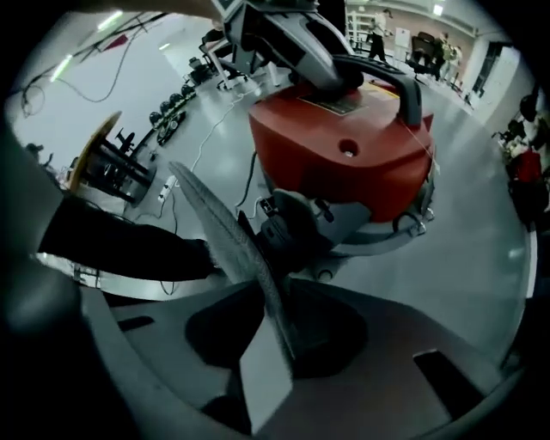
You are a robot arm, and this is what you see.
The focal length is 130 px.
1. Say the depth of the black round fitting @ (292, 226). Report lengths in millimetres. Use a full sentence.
The z-distance from the camera to the black round fitting @ (292, 226) is 101 mm.
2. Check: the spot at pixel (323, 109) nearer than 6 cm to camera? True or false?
false
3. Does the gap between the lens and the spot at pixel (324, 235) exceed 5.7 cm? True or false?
true
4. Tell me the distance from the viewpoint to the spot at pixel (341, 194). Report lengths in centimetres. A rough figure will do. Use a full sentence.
The distance between the lens and the spot at pixel (341, 194) is 9 cm.
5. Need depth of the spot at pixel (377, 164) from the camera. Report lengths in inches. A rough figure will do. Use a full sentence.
The depth of the spot at pixel (377, 164) is 3 in.
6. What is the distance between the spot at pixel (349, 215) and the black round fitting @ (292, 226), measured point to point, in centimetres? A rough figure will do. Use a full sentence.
The Euclidean distance from the spot at pixel (349, 215) to the black round fitting @ (292, 226) measures 5 cm.
